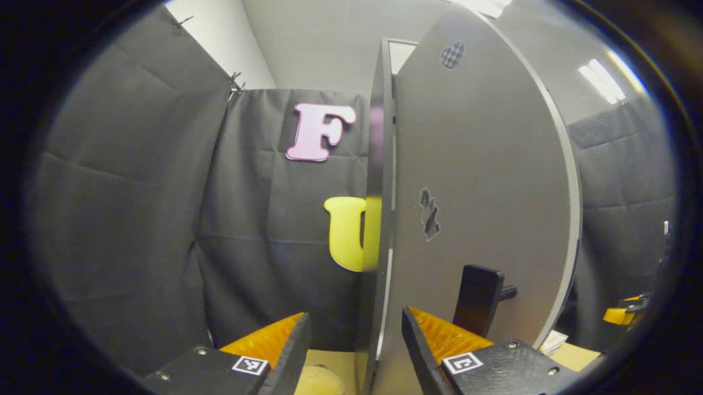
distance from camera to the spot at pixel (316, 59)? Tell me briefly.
That's 1.893 meters.

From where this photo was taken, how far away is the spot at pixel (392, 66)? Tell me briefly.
Depth: 0.385 meters.

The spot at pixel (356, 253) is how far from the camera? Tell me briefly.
About 0.808 meters from the camera.

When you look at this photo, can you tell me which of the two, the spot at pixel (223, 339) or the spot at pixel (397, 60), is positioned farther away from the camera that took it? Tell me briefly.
Probably the spot at pixel (223, 339).

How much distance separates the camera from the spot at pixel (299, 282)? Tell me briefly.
Roughly 0.767 meters from the viewpoint.

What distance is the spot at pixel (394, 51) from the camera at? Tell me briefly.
It's about 0.392 meters away.

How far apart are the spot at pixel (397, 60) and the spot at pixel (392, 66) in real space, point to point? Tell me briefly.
~0.034 meters

